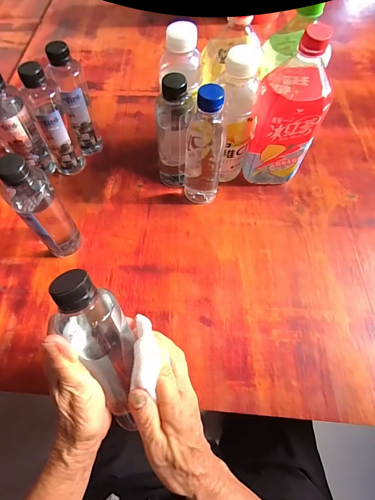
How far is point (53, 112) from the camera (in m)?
0.434
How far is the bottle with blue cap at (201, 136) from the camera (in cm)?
41.3
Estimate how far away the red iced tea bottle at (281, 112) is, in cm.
42.0
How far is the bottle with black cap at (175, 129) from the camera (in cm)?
43.9
